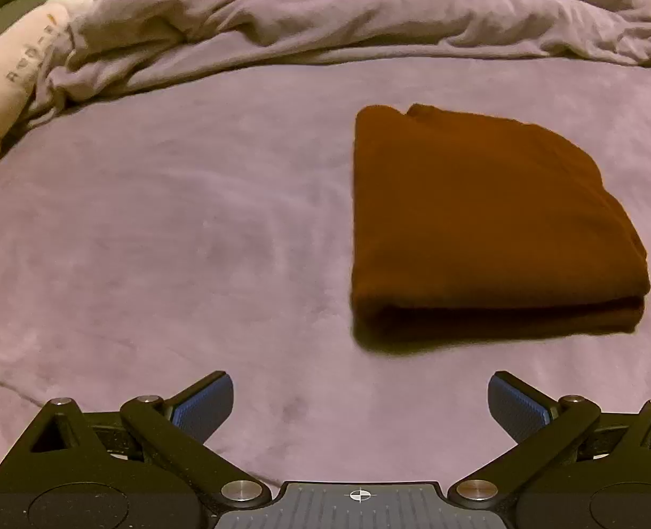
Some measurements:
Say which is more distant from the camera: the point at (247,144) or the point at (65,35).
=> The point at (65,35).
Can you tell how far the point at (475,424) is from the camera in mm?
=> Approx. 210 mm.
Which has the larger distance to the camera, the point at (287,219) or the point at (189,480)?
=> The point at (287,219).
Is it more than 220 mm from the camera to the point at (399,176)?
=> Yes.
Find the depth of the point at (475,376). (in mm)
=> Approx. 230 mm.
